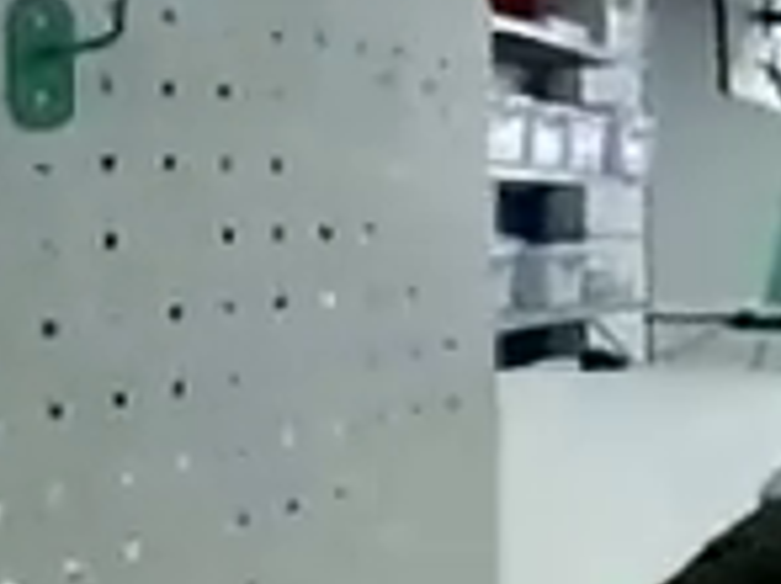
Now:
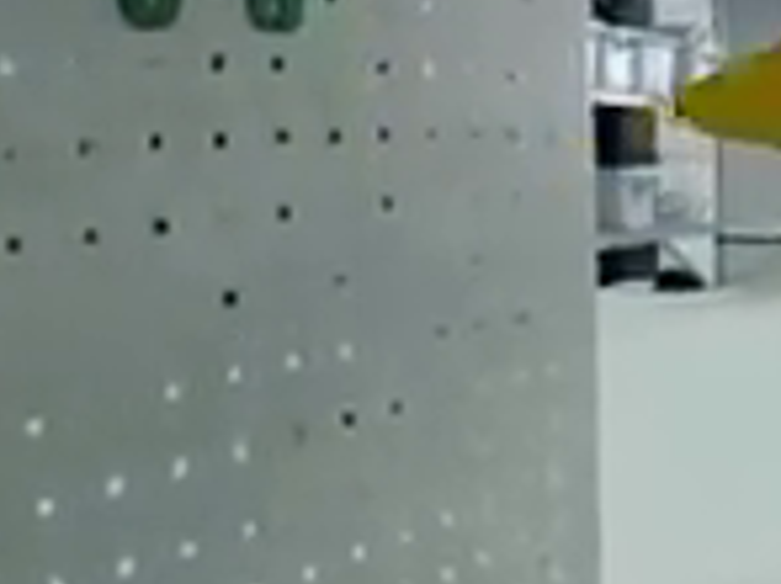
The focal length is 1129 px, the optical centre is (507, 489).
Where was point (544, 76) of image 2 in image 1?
[439, 170]
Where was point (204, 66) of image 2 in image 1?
[95, 166]
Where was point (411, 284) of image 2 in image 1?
[306, 381]
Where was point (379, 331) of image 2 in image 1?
[274, 429]
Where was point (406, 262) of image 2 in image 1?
[301, 360]
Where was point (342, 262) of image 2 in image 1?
[235, 361]
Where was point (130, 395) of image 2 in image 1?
[22, 496]
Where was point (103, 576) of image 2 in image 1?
out of view
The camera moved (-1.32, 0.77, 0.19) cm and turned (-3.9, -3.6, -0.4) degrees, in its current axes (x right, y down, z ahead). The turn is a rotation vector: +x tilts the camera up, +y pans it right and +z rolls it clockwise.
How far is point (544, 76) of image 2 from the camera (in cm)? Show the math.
In image 1: (439, 170)
Lens distortion: too large to triangulate
Estimated depth ≈ 47.2 cm
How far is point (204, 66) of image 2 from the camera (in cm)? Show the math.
In image 1: (95, 166)
Lens distortion: too large to triangulate
Estimated depth ≈ 32.9 cm
